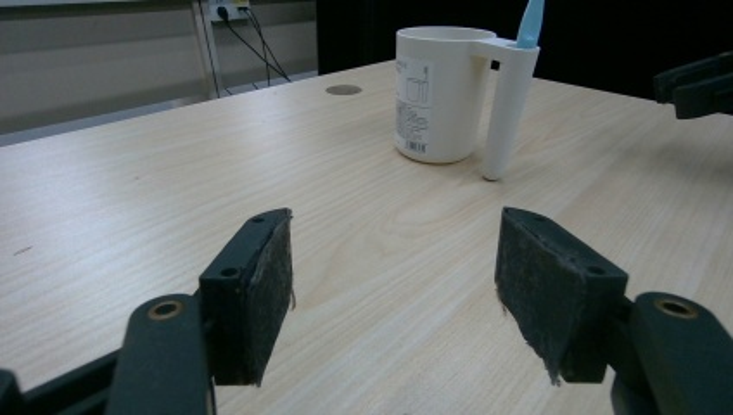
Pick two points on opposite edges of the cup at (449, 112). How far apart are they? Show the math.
Physical size ≈ 11.2 cm
Opposite edges: (437, 161), (471, 29)
Size in pixels = √((471 − 437)² + (161 − 29)²) = 136 px
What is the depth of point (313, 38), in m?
1.630
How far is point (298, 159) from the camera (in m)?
0.318
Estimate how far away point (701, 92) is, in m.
0.250
